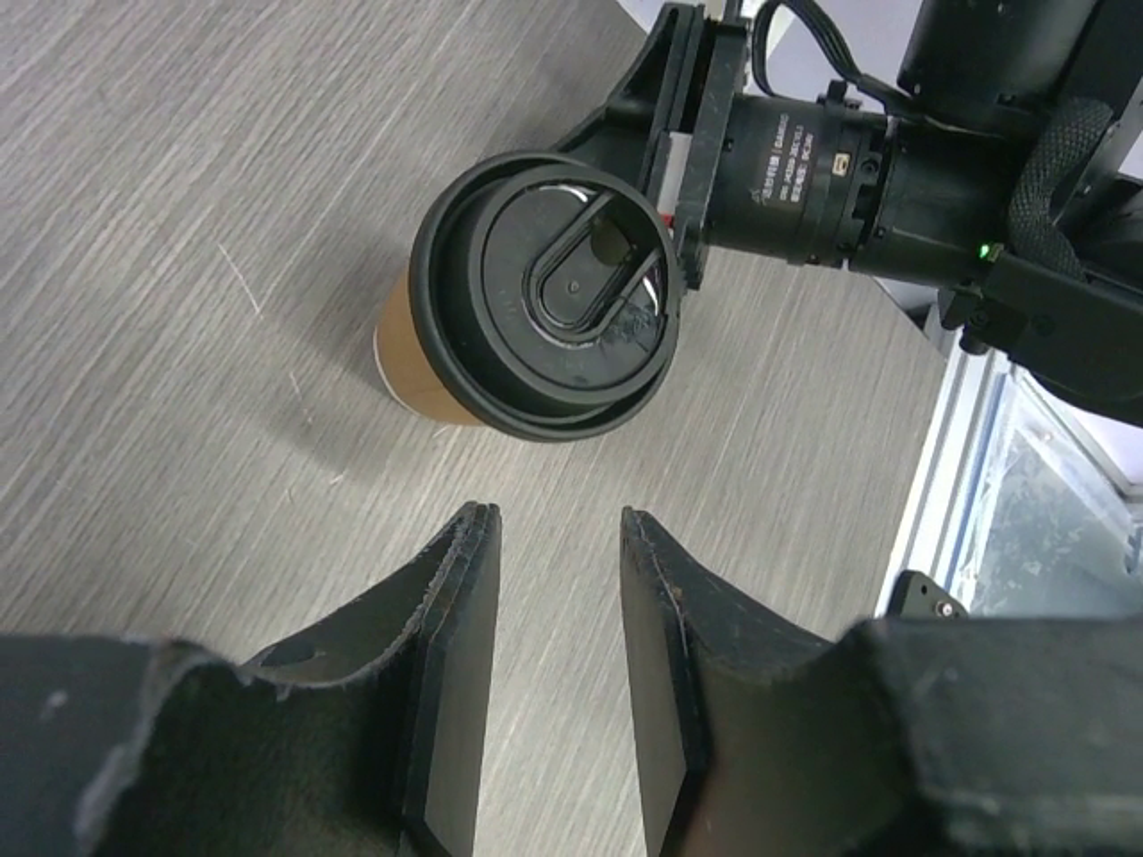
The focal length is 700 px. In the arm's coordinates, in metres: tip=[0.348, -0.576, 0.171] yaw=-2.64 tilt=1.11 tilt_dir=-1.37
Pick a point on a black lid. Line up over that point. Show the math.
Black lid: pixel (545, 281)
Spot straight below the gripper: (369, 528)
Error right in the image ~ 0.017 m
Error up in the image ~ 0.068 m
Image right, in the arm's axes = (cos(yaw), sin(yaw)) = (cos(-2.64), sin(-2.64)) = (-0.877, -0.481)
Image up, in the arm's axes = (-sin(yaw), cos(yaw)) = (0.481, -0.877)
Move = error right * image right + error up * image up = 0.017 * (-0.877, -0.481) + 0.068 * (0.481, -0.877) = (0.018, -0.068) m
Goal = tip + move = (0.348, -0.576) + (0.018, -0.068) = (0.366, -0.644) m
Length of the move = sqrt(0.018**2 + (-0.068)**2) = 0.070 m
Lined up before moving (within 0.02 m)? 0.070 >= 0.02, so no
